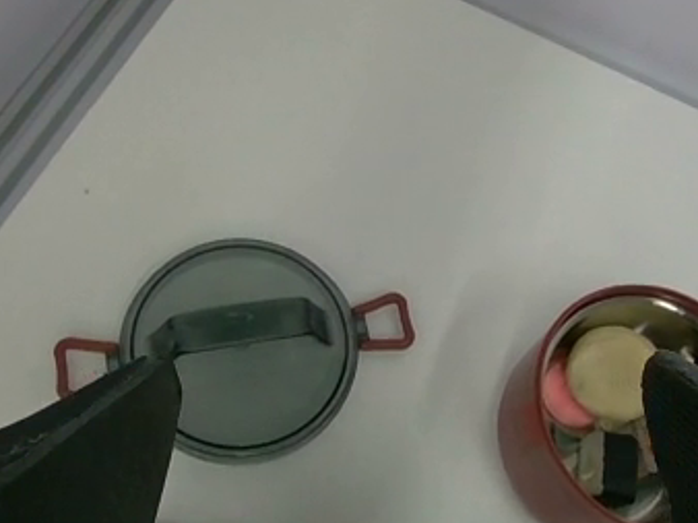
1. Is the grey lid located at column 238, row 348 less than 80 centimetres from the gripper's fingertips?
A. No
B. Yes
B
